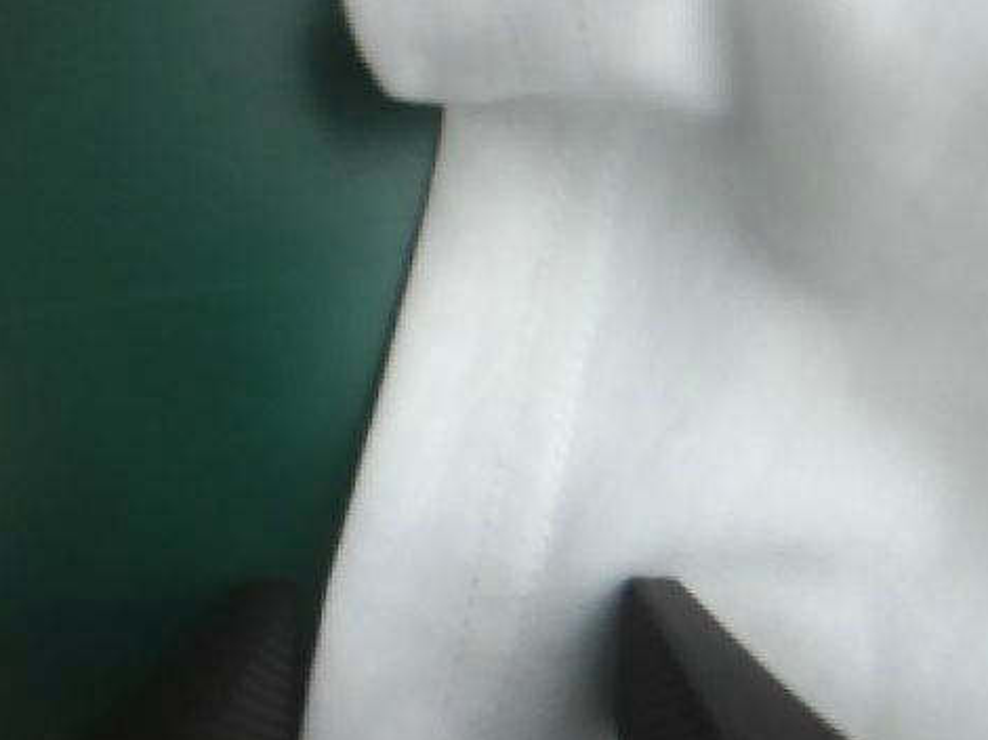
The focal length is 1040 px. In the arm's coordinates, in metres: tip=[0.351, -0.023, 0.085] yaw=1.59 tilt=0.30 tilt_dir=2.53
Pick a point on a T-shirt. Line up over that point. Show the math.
T-shirt: pixel (486, 560)
Where the gripper would land: (469, 651)
Offset right in the image ≈ 0.001 m
Offset up in the image ≈ 0.011 m
Image right, in the arm's axes = (cos(yaw), sin(yaw)) = (cos(1.59), sin(1.59)) = (-0.019, 1.000)
Image up, in the arm's axes = (-sin(yaw), cos(yaw)) = (-1.000, -0.019)
Move = offset right × image right + offset up × image up = 0.001 × (-0.019, 1.000) + 0.011 × (-1.000, -0.019) = (-0.011, 0.001) m
New position = tip + move = (0.351, -0.023) + (-0.011, 0.001) = (0.340, -0.022) m
Length of the move = √((-0.011)² + 0.001²) = 0.011 m
Lined up already (within 0.02 m)? 0.011 < 0.02, so yes
